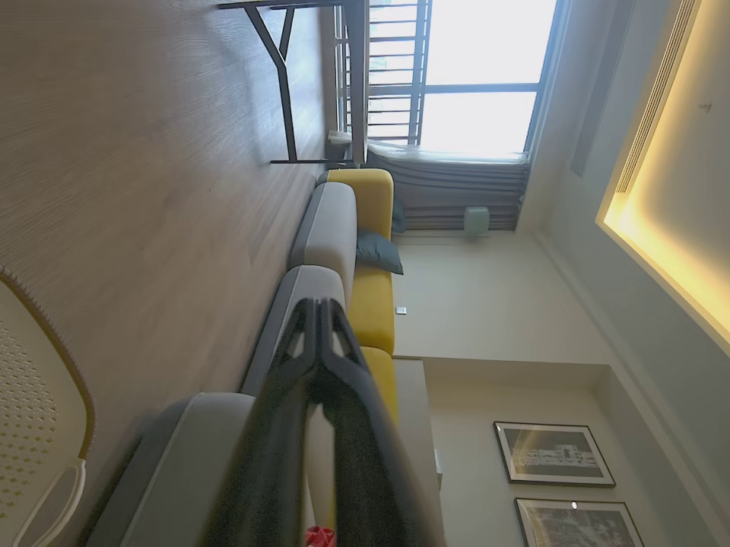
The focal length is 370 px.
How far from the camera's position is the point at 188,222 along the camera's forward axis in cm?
96.9

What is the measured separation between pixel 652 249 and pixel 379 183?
1.874m

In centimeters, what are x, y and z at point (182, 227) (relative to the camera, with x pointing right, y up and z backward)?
(-48.5, 12.3, -93.6)

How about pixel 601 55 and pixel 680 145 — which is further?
pixel 601 55

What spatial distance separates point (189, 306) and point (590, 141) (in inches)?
134.20

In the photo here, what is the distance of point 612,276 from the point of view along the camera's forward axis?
2.795 metres

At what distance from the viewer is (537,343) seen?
267.9 cm

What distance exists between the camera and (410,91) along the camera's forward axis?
11.498ft

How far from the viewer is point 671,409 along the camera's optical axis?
2187 millimetres

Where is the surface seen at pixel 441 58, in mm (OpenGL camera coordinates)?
(681, 1940, -3334)

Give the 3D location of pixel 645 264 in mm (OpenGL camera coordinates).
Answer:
(1741, 62, -2446)

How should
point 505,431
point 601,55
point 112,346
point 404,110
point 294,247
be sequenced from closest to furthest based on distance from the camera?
point 112,346
point 294,247
point 505,431
point 601,55
point 404,110

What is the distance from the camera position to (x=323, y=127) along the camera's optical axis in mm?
3244

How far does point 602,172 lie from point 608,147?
0.615ft

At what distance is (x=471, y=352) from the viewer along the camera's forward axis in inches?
103.23

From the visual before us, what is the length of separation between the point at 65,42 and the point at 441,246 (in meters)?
3.441

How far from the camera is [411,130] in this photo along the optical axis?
3.699 m

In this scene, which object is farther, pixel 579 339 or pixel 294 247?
pixel 579 339

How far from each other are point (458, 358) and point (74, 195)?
2.401m

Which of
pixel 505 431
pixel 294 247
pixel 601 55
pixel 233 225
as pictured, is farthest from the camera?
pixel 601 55

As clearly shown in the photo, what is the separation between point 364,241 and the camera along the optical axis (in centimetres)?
292.2

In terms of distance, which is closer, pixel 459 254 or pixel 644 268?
pixel 644 268

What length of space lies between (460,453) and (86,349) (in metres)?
2.224
